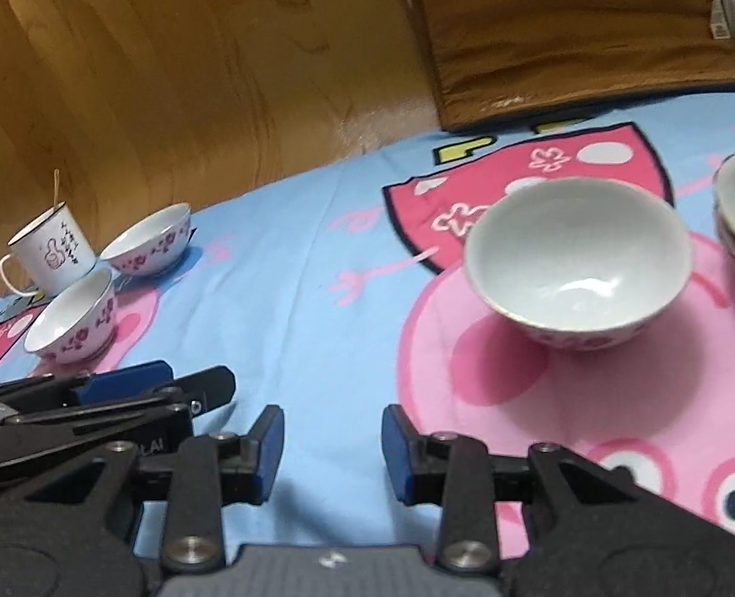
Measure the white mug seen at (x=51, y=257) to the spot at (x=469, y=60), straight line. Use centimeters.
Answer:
50.2 cm
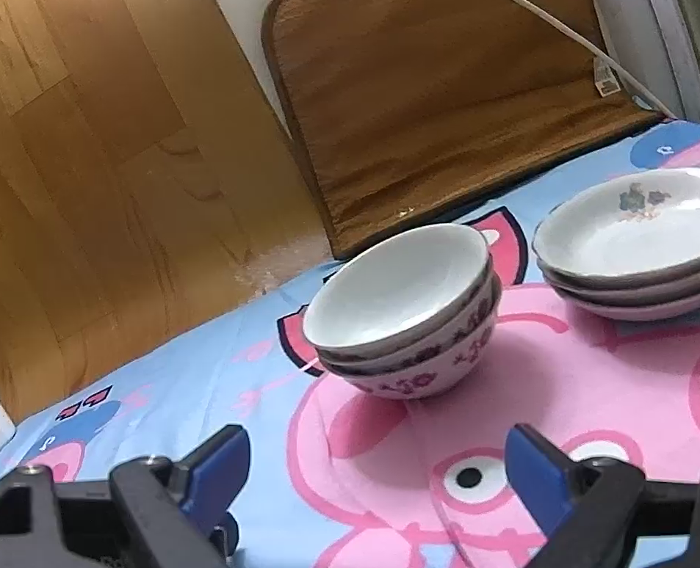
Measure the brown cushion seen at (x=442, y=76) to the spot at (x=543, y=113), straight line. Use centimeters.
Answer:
12.4 cm
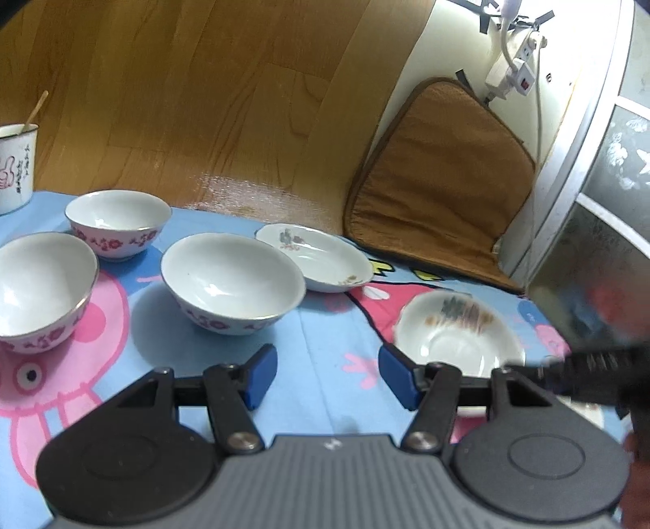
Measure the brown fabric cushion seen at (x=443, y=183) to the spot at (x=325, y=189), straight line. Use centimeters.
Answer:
19.4 cm
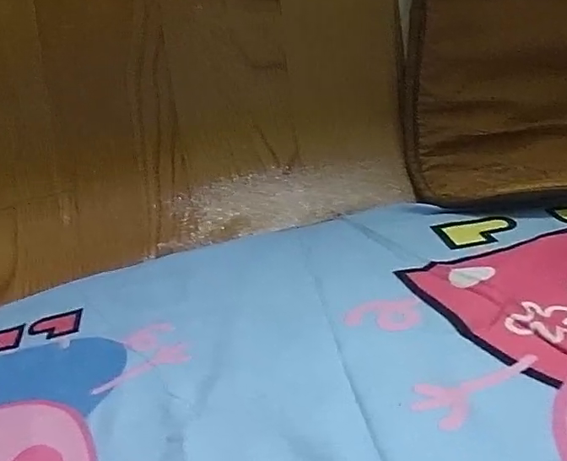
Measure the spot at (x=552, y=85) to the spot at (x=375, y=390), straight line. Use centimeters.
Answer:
35.5 cm
